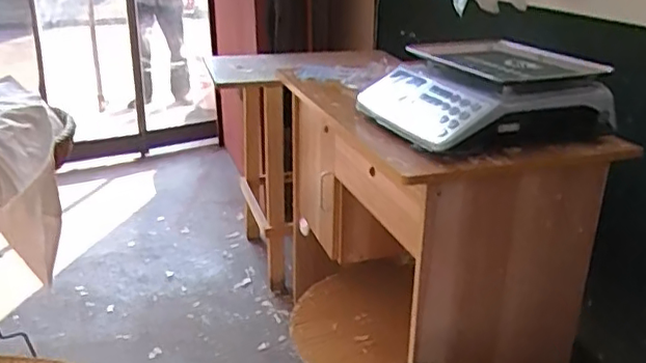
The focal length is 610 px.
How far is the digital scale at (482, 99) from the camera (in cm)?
105.0
